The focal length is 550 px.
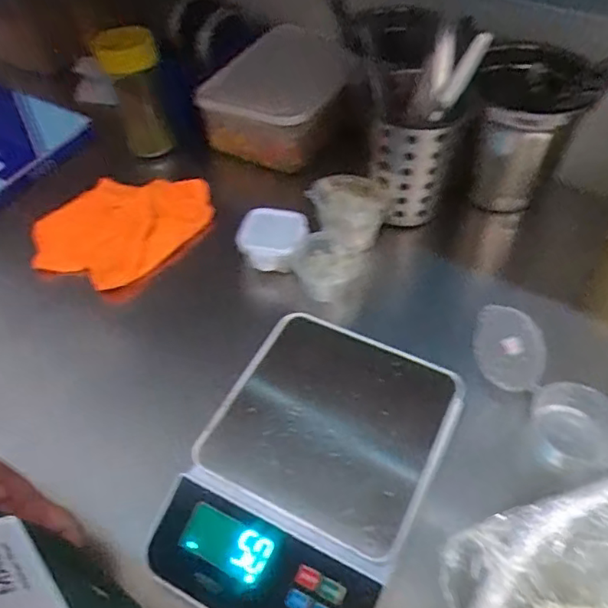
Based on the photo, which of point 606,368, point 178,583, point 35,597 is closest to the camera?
point 35,597

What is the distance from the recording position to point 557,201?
63.0cm

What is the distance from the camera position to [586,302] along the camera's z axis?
1.934ft

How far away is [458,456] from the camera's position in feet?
1.57

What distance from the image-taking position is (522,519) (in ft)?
0.88

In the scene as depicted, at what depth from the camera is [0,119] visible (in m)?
0.74

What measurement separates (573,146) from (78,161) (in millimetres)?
560

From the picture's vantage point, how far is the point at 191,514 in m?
0.37

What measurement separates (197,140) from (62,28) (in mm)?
203

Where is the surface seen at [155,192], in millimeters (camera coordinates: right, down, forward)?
(-159, -119, 588)

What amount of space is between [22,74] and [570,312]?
2.661ft

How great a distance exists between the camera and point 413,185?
0.55m

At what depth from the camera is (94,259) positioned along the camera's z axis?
21.75 inches

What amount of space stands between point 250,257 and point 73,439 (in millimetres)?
557

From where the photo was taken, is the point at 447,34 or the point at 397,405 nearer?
the point at 447,34

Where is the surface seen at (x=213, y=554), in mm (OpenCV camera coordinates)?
(-60, 167, 366)

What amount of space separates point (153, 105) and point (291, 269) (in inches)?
11.36

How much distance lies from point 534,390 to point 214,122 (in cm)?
44.4

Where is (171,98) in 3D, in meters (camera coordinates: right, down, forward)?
(-0.157, -0.244, 0.653)

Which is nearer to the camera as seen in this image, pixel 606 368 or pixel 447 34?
pixel 447 34

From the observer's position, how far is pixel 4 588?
226 mm

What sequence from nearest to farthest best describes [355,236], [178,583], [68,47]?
1. [178,583]
2. [355,236]
3. [68,47]
